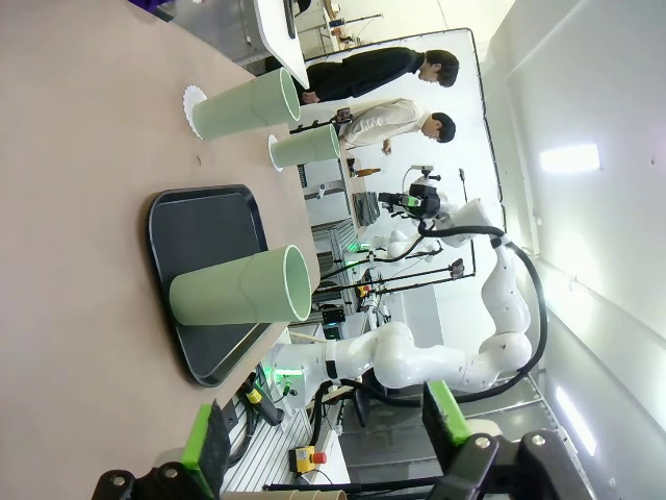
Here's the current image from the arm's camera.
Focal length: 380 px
What depth does the camera see the spot at pixel (586,73) at? Reply in plain English. -> Somewhere near 2.14 m.
Give the depth of the spot at pixel (572,413) relative to the camera. Reply in plain English. -> Around 2.94 m.
What's the depth of the spot at pixel (604,119) in this frame? Reply in plain English. -> Depth: 2.11 m.
I want to know how far the spot at pixel (68,231) is from the camera. Reply in plain English. -> It's 0.28 m away.
I'm trying to tell which is farther from the camera, the spot at pixel (515,90) or the spot at pixel (196,167). Reply in plain English. -> It would be the spot at pixel (515,90).
